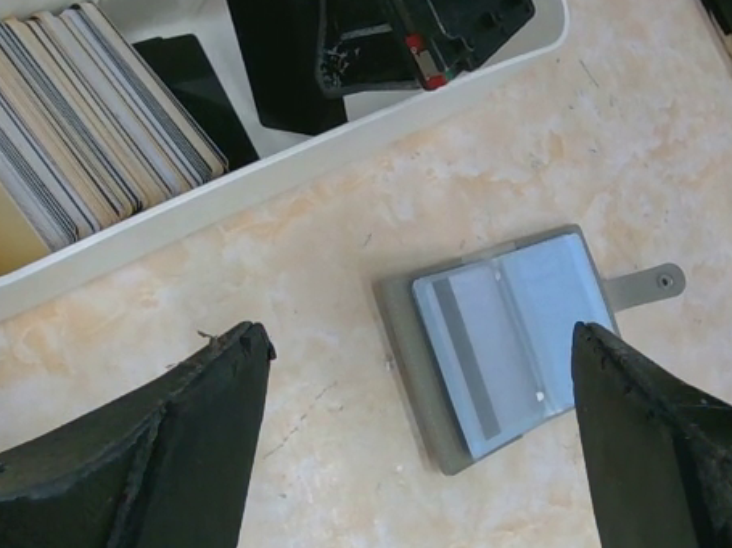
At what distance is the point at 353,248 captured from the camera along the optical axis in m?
0.365

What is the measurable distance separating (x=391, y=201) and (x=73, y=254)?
18.9cm

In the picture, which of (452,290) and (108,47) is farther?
(452,290)

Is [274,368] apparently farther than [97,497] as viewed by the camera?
Yes

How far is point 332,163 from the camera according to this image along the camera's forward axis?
0.338 metres

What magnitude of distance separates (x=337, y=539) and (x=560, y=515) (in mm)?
137

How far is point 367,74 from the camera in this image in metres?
0.280

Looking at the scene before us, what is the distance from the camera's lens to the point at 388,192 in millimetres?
383

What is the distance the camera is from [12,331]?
28.5 centimetres

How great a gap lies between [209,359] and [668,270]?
1.182 feet

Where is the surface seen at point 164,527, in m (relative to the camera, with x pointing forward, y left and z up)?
(0.093, 0.026, -0.033)

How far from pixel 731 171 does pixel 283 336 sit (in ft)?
1.350

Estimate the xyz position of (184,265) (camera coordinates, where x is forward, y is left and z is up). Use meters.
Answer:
(0.322, 0.082, 0.004)

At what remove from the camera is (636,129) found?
49.8cm

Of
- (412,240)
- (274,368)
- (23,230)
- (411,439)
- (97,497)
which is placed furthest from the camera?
(412,240)

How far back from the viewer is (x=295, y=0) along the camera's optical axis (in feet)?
0.971

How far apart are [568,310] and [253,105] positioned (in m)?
0.216

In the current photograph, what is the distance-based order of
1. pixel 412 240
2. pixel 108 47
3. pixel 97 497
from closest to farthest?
1. pixel 97 497
2. pixel 108 47
3. pixel 412 240

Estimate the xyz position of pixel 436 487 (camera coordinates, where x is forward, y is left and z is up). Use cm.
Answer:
(35.5, -3.6, -10.8)

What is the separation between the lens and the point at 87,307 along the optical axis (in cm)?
30.0

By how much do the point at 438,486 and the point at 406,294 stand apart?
99mm

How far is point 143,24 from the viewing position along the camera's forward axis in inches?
12.89

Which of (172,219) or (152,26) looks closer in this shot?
(172,219)
